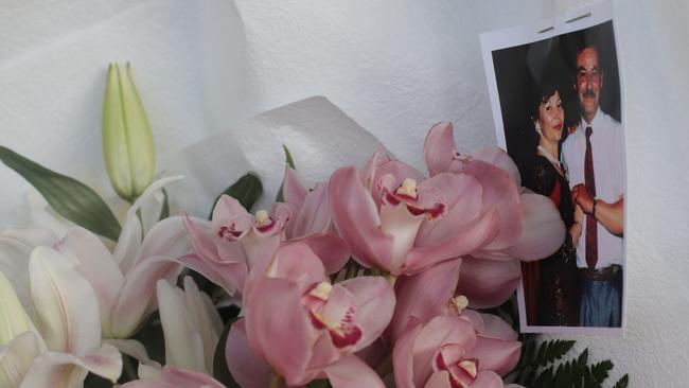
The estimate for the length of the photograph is 15 centimeters.
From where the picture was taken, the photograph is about 61 centimeters away.
